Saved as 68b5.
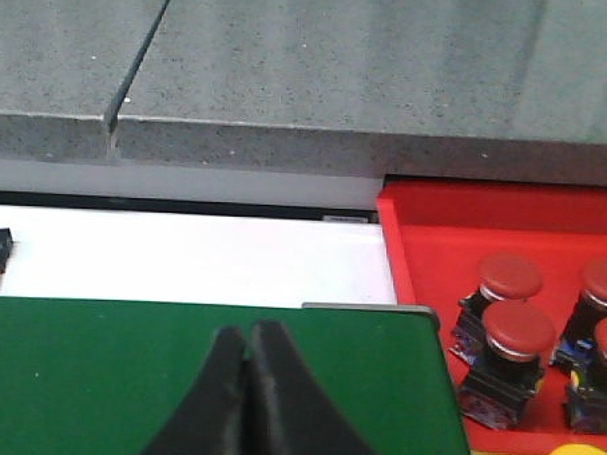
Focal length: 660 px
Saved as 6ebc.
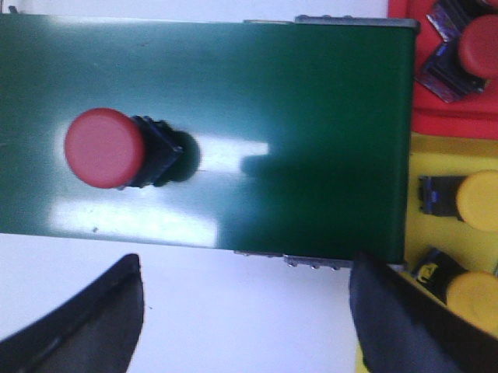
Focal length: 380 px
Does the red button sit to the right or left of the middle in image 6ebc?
left
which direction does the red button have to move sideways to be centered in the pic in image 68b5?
left
